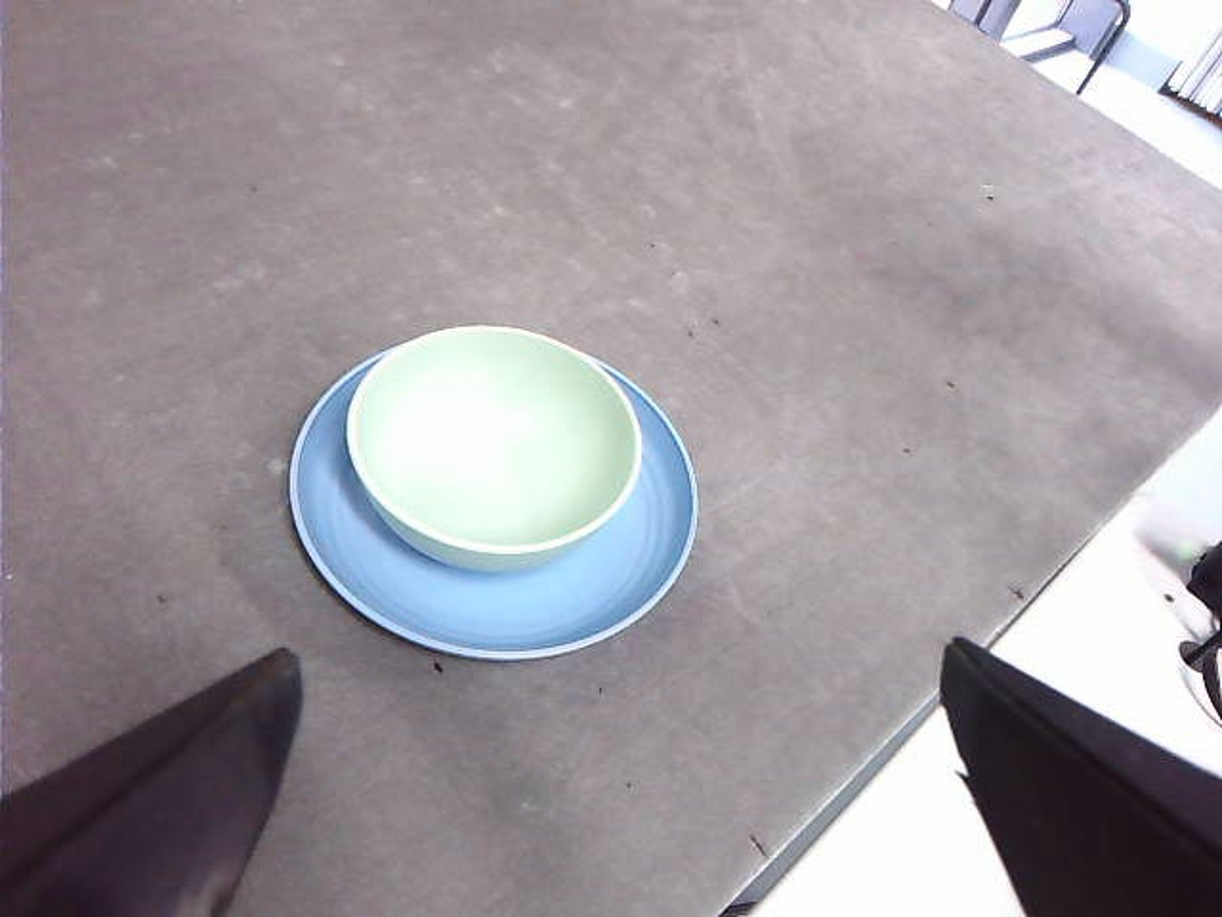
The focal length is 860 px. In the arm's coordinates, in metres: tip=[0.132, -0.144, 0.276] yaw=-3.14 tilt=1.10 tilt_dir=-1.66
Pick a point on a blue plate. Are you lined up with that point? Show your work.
Blue plate: at (562, 606)
Going straight down, the gripper lands: below the image
Gap right in the image ≈ 0.013 m
Gap up in the image ≈ 0.164 m
Image right, in the arm's axes = (cos(yaw), sin(yaw)) = (cos(-3.14), sin(-3.14)) = (-1.000, -0.002)
Image up, in the arm's axes = (-sin(yaw), cos(yaw)) = (0.002, -1.000)
Move = gap right × image right + gap up × image up = 0.013 × (-1.000, -0.002) + 0.164 × (0.002, -1.000) = (-0.013, -0.164) m
Target = tip + move = (0.132, -0.144) + (-0.013, -0.164) = (0.119, -0.308) m
Distance to move = √((-0.013)² + (-0.164)²) = 0.165 m
Lined up (within 0.02 m)? 0.165 ≥ 0.02, so no
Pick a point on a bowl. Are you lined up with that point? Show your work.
Bowl: at (493, 440)
Going straight down, the gripper lands: below the image
Gap right in the image ≈ -0.030 m
Gap up in the image ≈ 0.255 m
Image right, in the arm's axes = (cos(yaw), sin(yaw)) = (cos(-3.14), sin(-3.14)) = (-1.000, -0.002)
Image up, in the arm's axes = (-sin(yaw), cos(yaw)) = (0.002, -1.000)
Move = gap right × image right + gap up × image up = -0.030 × (-1.000, -0.002) + 0.255 × (0.002, -1.000) = (0.031, -0.255) m
Target = tip + move = (0.132, -0.144) + (0.031, -0.255) = (0.163, -0.399) m
Distance to move = √(0.031² + (-0.255)²) = 0.257 m
Lined up (within 0.02 m)? 0.257 ≥ 0.02, so no
